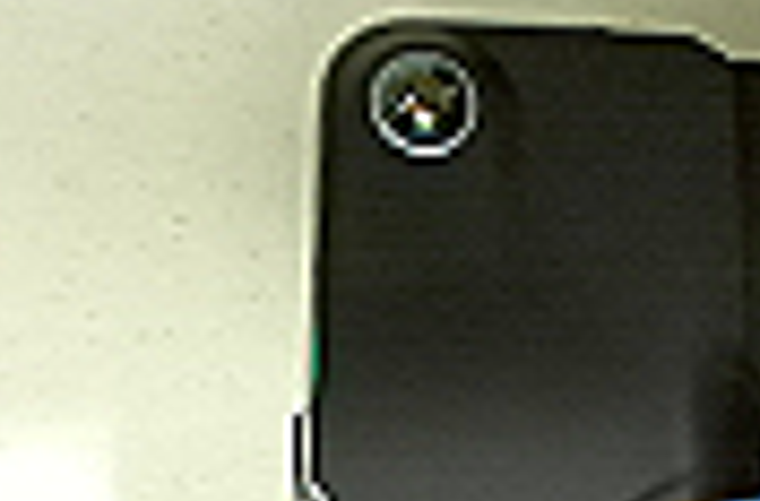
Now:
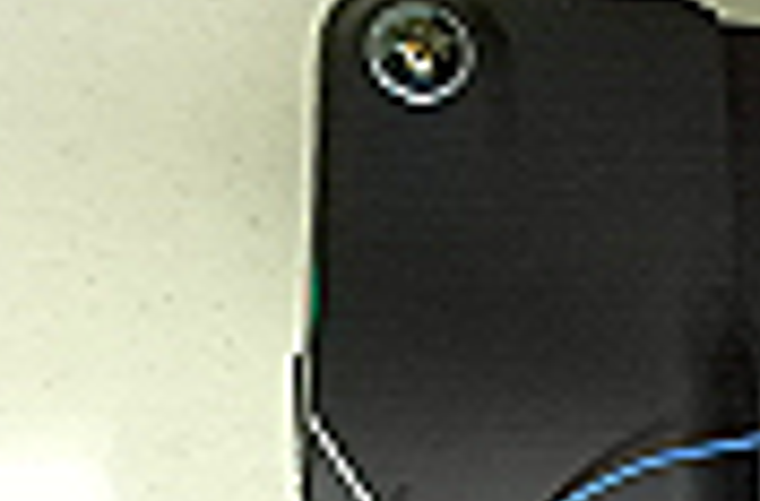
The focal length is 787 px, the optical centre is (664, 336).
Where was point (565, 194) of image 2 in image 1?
[572, 249]
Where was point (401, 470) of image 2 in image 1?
out of view
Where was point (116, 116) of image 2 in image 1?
[114, 145]
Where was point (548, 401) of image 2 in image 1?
[554, 465]
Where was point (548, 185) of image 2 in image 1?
[554, 240]
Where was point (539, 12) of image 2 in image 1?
[546, 61]
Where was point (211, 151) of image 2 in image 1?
[211, 180]
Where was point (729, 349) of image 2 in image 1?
[739, 411]
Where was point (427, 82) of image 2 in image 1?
[432, 134]
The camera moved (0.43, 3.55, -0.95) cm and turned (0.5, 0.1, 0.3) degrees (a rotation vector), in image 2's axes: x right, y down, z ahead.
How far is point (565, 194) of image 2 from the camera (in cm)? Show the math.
Same point in image 1: (572, 249)
Lens distortion: small
Corrected for the turn = (572, 249) rotated by (-0.5, -0.1, -0.3) degrees = (570, 256)
Shift in y = 256 − 194 = 62 px
Pixels from centre = 256 − 336 = -80 px
Depth = (focal length × move down − pixels from centre × move ahead) / shift = (787 × 3.55 − (-80) × (-0.95)) / 62 = (2793.85 − 76) / 62 = 2717.85 / 62 = 43.8 cm
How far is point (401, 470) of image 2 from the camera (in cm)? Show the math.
Same point in image 1: out of view, so can't triangulate
Estimated depth ≈ 39.1 cm
